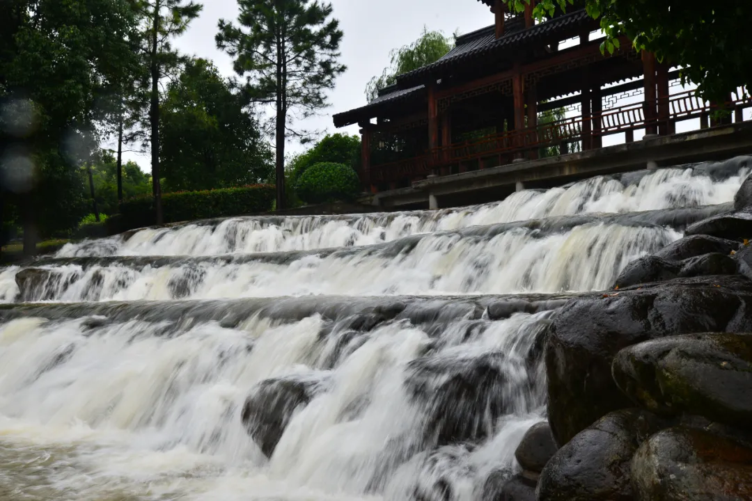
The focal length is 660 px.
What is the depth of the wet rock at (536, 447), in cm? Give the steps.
Endpoints: (550, 427), (520, 466)
Actual span ≈ 24.1 cm
Span in the image = √((550 - 520)² + (466 - 427)²) = 49 px
Depth = focal length · actual span / span in the image = 660 · 24.1 / 49 = 324.6 cm
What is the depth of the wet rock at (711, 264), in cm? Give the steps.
Endpoints: (679, 269), (737, 266)
Actual span ≈ 35.0 cm
Span in the image = √((737 - 679)² + (269 - 266)²) = 58 px
Depth = focal length · actual span / span in the image = 660 · 35.0 / 58 = 398.3 cm
